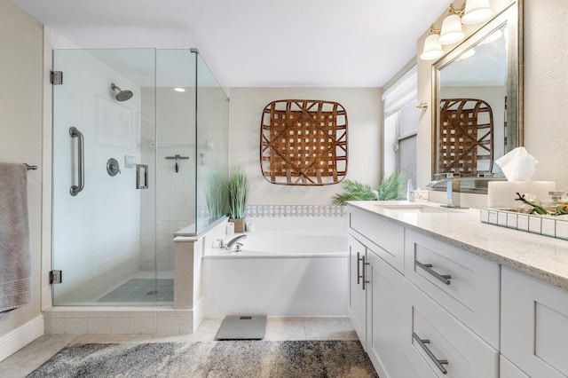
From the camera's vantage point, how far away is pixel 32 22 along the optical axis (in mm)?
1813

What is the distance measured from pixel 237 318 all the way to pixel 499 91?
213 centimetres

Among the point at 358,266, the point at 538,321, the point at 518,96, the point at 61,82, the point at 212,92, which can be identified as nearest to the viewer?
the point at 538,321

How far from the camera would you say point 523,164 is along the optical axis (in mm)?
1078

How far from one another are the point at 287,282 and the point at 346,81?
7.08 ft

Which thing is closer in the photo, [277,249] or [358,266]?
[358,266]

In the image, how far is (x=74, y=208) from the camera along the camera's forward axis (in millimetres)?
2066

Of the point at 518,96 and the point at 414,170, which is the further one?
the point at 414,170

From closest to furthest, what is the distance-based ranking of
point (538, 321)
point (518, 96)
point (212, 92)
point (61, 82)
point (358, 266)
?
point (538, 321) < point (518, 96) < point (358, 266) < point (61, 82) < point (212, 92)

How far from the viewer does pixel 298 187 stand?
319 cm

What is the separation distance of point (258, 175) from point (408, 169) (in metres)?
1.63

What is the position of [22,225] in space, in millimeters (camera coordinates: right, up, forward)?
(-1539, -217, 1616)

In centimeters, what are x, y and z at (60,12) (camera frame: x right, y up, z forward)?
(-144, 113, 177)

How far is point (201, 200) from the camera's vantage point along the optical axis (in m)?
2.21

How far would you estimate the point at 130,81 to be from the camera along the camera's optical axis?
2.23 metres

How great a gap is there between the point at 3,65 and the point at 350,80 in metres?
2.73

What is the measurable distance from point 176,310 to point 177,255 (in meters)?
0.37

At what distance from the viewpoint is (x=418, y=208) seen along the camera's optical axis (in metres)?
1.79

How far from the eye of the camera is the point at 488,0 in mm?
1354

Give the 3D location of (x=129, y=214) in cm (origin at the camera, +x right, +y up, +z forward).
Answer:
(-131, -21, 233)

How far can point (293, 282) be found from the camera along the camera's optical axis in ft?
6.93

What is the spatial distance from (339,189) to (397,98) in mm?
1131

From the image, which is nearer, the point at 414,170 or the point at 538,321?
the point at 538,321
